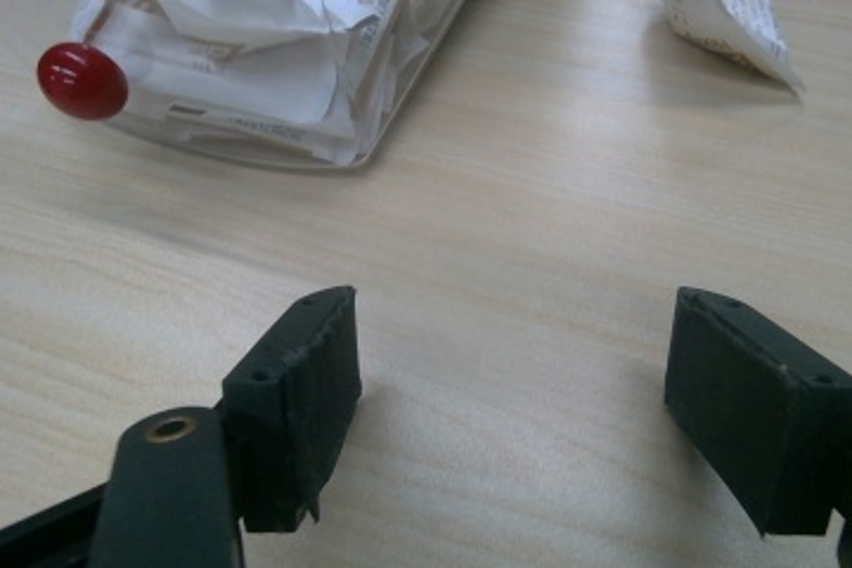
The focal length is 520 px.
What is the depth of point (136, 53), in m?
0.13
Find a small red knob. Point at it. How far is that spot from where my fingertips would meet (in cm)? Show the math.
Where the fingertips would meet: pixel (506, 313), depth ≈ 11.2 cm
Small red knob: pixel (81, 76), depth ≈ 11.6 cm
Ahead = object depth - fingertip depth = 11.6 - 11.2 = 0.4 cm
Right of the fingertips ≈ -9.6 cm
Down from the fingertips ≈ -5.4 cm
Distance = √(ahead² + right² + down²) = √(0.4² + (-9.6)² + (-5.4)²) = 11.0 cm
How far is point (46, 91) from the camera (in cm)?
11.7
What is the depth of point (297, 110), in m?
0.13
